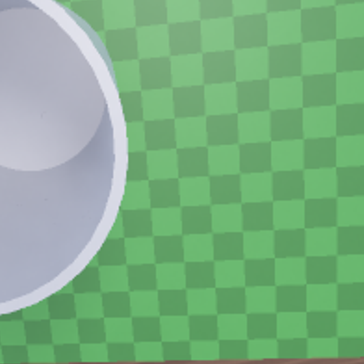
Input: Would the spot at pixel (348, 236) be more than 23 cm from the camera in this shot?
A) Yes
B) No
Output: A
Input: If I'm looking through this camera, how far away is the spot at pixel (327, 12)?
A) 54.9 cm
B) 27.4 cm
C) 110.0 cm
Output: B
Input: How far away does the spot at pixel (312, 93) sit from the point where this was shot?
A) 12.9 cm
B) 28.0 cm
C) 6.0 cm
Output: B
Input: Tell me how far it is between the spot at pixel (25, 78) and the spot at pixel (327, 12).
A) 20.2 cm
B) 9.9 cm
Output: B
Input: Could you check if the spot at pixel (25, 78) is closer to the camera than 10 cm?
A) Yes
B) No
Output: B
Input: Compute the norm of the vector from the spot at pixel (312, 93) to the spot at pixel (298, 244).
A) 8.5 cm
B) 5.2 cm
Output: B
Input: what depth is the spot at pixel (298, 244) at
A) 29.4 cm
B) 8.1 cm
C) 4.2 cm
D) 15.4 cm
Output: A
